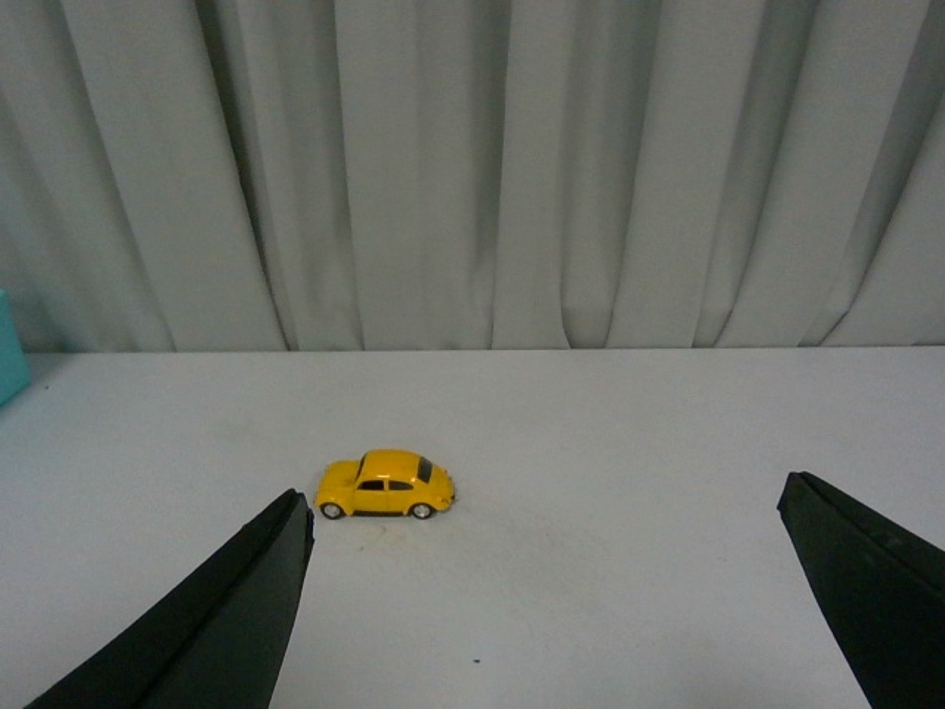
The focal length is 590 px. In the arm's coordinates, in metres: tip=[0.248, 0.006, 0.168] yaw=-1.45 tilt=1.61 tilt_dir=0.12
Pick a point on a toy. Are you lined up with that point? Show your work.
Toy: at (386, 483)
Where the gripper would land, going straight down: below the image
Gap right in the image ≈ -0.077 m
Gap up in the image ≈ 0.257 m
Image right, in the arm's axes = (cos(yaw), sin(yaw)) = (cos(-1.45), sin(-1.45)) = (0.121, -0.993)
Image up, in the arm's axes = (-sin(yaw), cos(yaw)) = (0.993, 0.121)
Move = gap right × image right + gap up × image up = -0.077 × (0.121, -0.993) + 0.257 × (0.993, 0.121) = (0.246, 0.108) m
Target = tip + move = (0.248, 0.006) + (0.246, 0.108) = (0.494, 0.114) m
Distance to move = √(0.246² + 0.108²) = 0.269 m
Lined up (within 0.02 m)? 0.269 ≥ 0.02, so no
